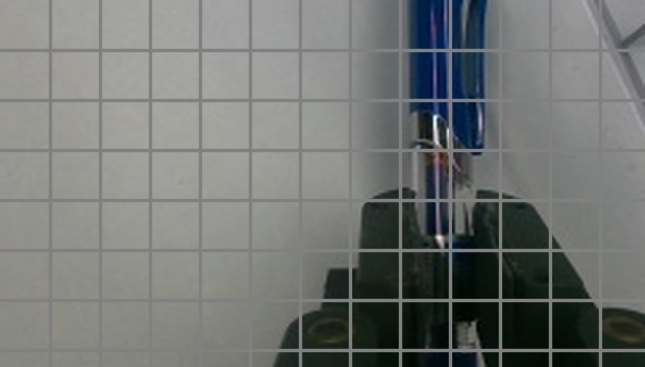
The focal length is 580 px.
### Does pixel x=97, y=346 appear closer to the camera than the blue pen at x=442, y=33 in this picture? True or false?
false

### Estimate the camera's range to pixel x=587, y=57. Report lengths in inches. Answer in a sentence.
Seen from the camera, pixel x=587, y=57 lies at a depth of 5.0 in.

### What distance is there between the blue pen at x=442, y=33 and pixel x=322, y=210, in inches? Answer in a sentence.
As the crow flies, the blue pen at x=442, y=33 to pixel x=322, y=210 is 1.7 in.

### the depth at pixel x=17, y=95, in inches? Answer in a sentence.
The camera is separated from pixel x=17, y=95 by 4.8 in.

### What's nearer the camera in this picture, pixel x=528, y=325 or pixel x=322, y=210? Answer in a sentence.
Of pixel x=528, y=325 and pixel x=322, y=210, nearest the camera position is pixel x=528, y=325.

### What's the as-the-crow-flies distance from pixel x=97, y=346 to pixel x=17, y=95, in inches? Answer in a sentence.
The real-world distance between pixel x=97, y=346 and pixel x=17, y=95 is approximately 2.1 in.

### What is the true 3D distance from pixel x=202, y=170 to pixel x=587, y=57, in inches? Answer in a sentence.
From pixel x=202, y=170 to pixel x=587, y=57 it is 3.5 in.

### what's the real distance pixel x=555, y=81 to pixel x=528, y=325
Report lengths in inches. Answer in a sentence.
From pixel x=555, y=81 to pixel x=528, y=325 it is 3.0 in.

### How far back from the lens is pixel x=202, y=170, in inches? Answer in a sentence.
The camera is separated from pixel x=202, y=170 by 4.8 in.

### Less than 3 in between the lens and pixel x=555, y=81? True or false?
false

